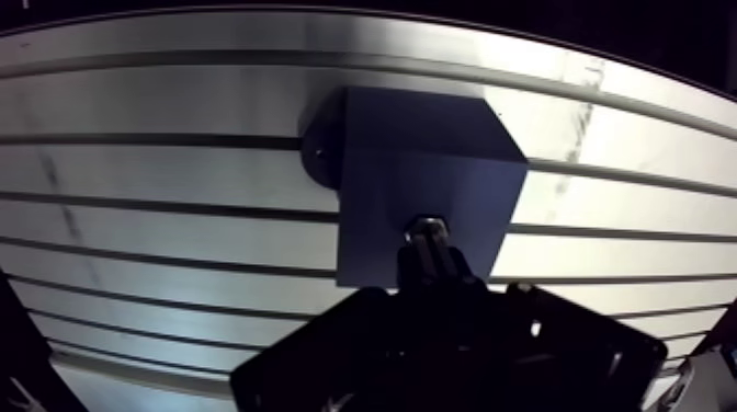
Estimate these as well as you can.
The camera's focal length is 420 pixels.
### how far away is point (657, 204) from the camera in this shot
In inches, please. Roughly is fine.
Roughly 10 inches.

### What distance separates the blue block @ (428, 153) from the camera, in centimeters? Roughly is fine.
Roughly 16 centimeters.

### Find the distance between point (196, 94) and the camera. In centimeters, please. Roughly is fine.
Roughly 21 centimeters.

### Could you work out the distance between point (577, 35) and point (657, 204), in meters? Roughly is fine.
Roughly 0.15 meters.

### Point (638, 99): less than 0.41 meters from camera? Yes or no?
Yes.

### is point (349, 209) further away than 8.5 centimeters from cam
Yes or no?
Yes.

